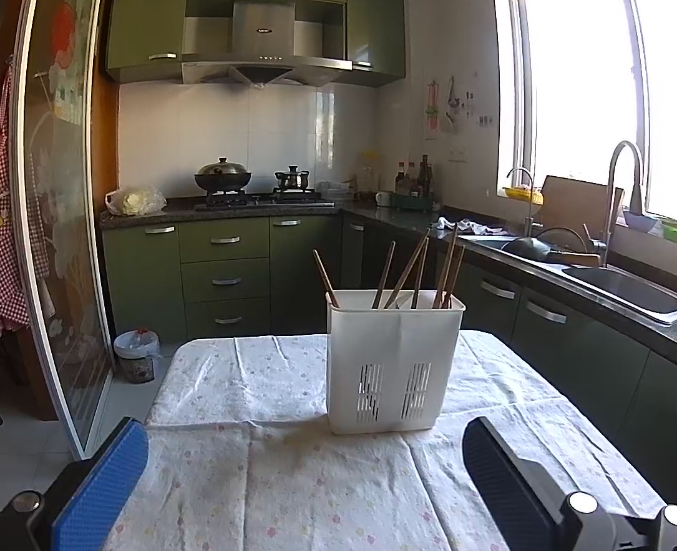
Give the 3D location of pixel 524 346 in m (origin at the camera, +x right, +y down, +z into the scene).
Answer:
(0.494, 0.174, 0.919)

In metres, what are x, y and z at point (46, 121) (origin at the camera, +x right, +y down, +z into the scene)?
(-0.971, -0.565, 0.956)

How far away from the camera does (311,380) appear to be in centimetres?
53.4

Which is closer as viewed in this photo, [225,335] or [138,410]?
[138,410]

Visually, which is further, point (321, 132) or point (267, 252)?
point (321, 132)

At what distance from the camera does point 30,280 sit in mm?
836

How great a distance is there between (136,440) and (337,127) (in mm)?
2647

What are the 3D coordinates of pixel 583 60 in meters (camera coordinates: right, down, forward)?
(1.067, -0.949, 1.210)

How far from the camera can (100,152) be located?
5.564 ft

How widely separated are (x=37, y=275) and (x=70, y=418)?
0.501 m

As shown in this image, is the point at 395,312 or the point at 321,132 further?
the point at 321,132

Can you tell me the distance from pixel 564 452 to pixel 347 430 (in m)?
0.276

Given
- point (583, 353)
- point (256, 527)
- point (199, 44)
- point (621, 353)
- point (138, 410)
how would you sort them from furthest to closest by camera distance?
point (199, 44), point (138, 410), point (583, 353), point (621, 353), point (256, 527)

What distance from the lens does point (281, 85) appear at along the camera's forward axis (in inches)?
90.47

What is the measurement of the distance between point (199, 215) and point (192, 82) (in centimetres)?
98.1

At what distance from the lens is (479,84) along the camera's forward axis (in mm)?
1712

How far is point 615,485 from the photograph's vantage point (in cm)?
31.0

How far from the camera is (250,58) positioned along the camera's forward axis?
1.784m

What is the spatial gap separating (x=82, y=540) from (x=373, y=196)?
2547mm

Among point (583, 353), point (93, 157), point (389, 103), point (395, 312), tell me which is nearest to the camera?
point (395, 312)

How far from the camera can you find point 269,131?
2.354 meters

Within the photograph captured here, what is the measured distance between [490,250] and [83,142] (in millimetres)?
1739

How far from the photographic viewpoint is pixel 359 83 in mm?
2409
